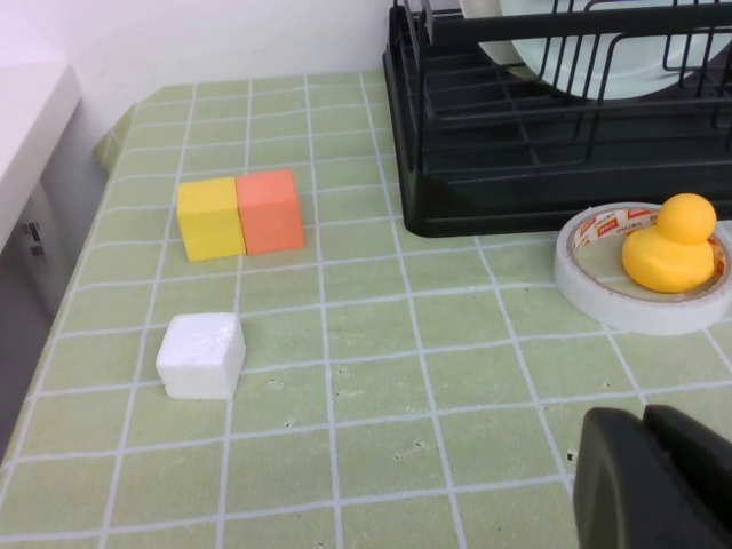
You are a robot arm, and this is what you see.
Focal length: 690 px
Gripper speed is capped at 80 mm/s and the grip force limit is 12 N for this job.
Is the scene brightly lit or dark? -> Brightly lit
Work out how far the white cube @ (x=201, y=356) is from the camera's viewpoint. Use m. Round it. -> 0.34 meters.
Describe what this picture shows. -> A tiled counter holds a few coloured blocks, a dark rack with pale dishes in it, and a roll of tape with a small yellow duck-like toy on it, with part of a dark gripper at the lower right.
what's the real distance the spot at (x=308, y=316) to the white cube @ (x=201, y=356)
Use m. Round it. -> 0.08 meters.
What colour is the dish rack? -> The dish rack is black.
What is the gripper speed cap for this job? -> 80 mm/s
